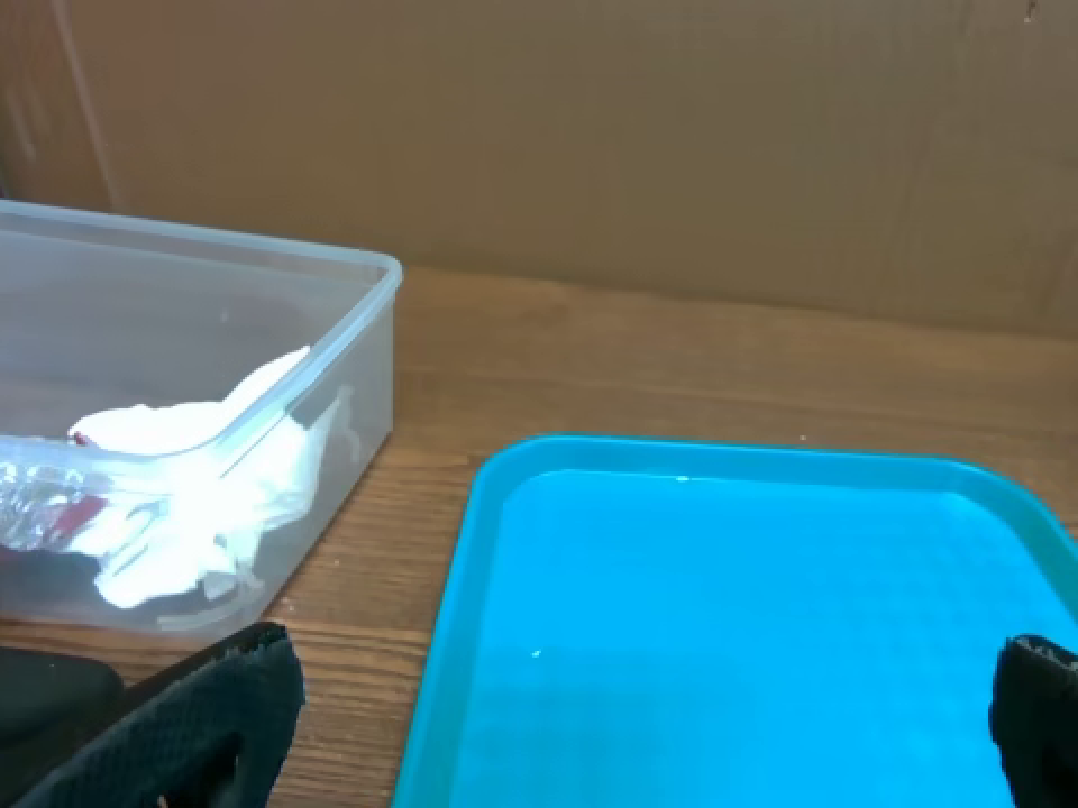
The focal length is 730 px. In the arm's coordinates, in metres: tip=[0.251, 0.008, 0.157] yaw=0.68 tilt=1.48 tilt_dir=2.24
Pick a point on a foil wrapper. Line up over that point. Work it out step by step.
Foil wrapper: pixel (25, 503)
Spot straight below the gripper: below the image
Gap right in the image ≈ -0.209 m
Gap up in the image ≈ 0.137 m
Image right, in the arm's axes = (cos(yaw), sin(yaw)) = (cos(0.68), sin(0.68)) = (0.778, 0.629)
Image up, in the arm's axes = (-sin(yaw), cos(yaw)) = (-0.629, 0.778)
Move = gap right × image right + gap up × image up = -0.209 × (0.778, 0.629) + 0.137 × (-0.629, 0.778) = (-0.249, -0.025) m
Target = tip + move = (0.251, 0.008) + (-0.249, -0.025) = (0.002, -0.017) m
Length of the move = √((-0.249)² + (-0.025)²) = 0.250 m
Lined up to begin with (within 0.02 m)? 0.250 ≥ 0.02, so no
